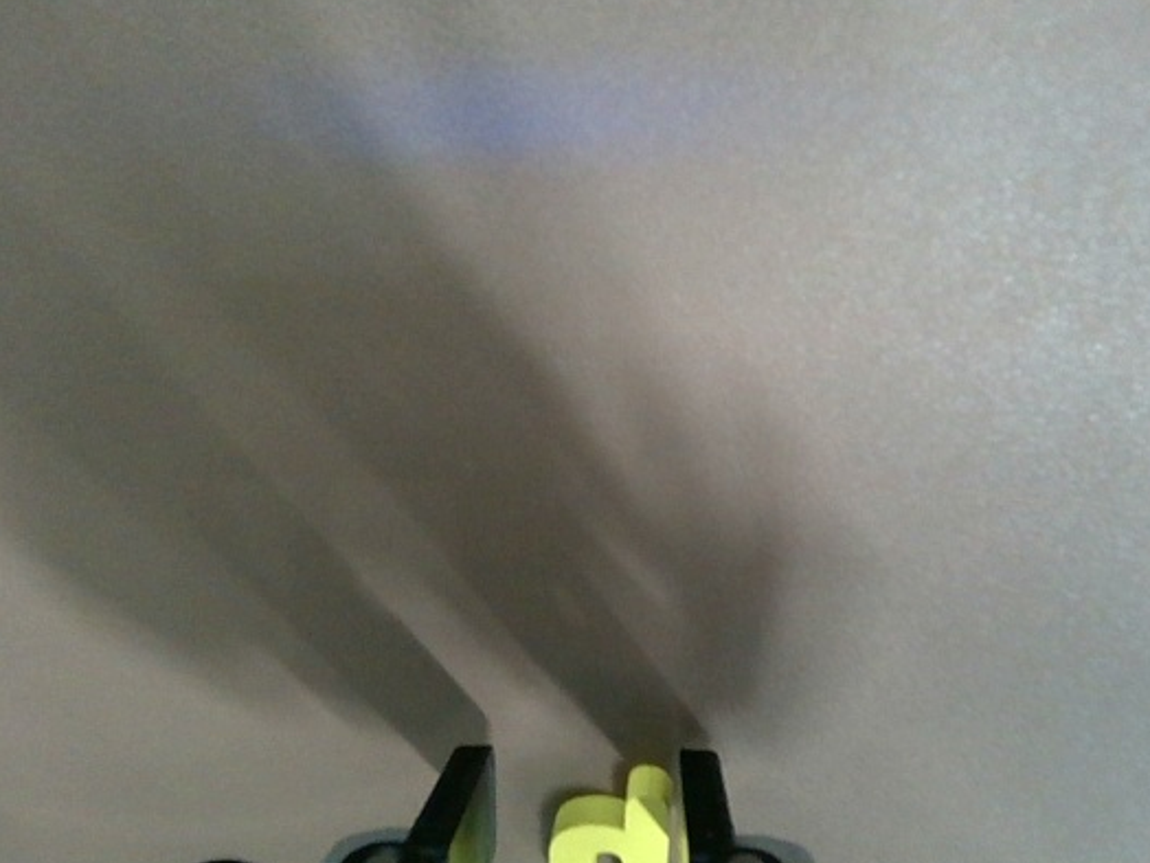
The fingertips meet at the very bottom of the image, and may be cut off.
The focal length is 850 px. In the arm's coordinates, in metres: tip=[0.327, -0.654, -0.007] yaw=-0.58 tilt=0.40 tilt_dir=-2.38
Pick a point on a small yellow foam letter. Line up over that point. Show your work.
Small yellow foam letter: pixel (593, 826)
Where the gripper would land: (583, 823)
Gap right in the image ~ 0.004 m
Gap up in the image ~ 0.004 m
Image right, in the arm's axes = (cos(yaw), sin(yaw)) = (cos(-0.58), sin(-0.58)) = (0.836, -0.548)
Image up, in the arm's axes = (-sin(yaw), cos(yaw)) = (0.548, 0.836)
Move = gap right * image right + gap up * image up = 0.004 * (0.836, -0.548) + 0.004 * (0.548, 0.836) = (0.006, 0.001) m
Goal = tip + move = (0.327, -0.654) + (0.006, 0.001) = (0.333, -0.653) m
Distance to move = sqrt(0.006**2 + 0.001**2) = 0.006 m
Lined up already (within 0.02 m)? 0.006 < 0.02, so yes
